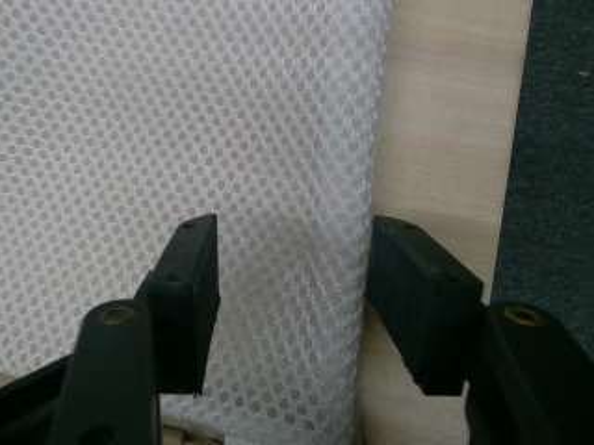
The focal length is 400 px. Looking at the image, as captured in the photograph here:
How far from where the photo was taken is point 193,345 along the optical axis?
7.0 centimetres

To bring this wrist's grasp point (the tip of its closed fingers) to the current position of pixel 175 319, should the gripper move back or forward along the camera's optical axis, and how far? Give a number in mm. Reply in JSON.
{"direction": "back", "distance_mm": 44}

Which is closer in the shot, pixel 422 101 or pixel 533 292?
pixel 422 101

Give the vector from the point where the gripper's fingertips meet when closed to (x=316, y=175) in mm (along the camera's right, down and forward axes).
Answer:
(7, -20, 0)

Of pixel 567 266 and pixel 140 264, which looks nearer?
pixel 140 264

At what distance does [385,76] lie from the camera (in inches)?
5.24

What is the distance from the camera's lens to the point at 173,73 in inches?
5.41

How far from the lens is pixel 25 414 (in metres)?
0.057

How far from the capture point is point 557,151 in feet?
2.479

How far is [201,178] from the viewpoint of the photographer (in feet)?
0.419

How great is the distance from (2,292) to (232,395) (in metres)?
0.091

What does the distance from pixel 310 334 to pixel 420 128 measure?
0.073m

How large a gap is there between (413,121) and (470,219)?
0.035 m

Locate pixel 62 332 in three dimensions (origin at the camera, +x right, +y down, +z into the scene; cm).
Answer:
(-7.5, 3.6, 12.3)

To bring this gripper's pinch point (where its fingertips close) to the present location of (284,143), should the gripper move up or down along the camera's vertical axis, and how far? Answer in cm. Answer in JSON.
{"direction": "up", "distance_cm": 3.0}

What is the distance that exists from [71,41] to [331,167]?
110 mm

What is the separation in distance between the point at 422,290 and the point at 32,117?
0.145 metres

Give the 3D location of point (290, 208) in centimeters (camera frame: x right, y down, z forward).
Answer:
(-0.2, -0.4, 11.2)

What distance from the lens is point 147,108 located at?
137 millimetres

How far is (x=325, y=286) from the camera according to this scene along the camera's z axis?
103mm

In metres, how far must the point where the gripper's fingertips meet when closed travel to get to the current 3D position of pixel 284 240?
0.004

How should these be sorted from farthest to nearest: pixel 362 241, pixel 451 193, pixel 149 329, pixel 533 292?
1. pixel 533 292
2. pixel 451 193
3. pixel 362 241
4. pixel 149 329

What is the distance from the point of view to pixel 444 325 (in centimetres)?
7.3

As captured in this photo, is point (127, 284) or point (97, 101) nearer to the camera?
point (127, 284)

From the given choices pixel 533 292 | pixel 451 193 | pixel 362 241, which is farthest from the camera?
pixel 533 292

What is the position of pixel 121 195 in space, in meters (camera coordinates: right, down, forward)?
(-0.060, -0.009, 0.134)
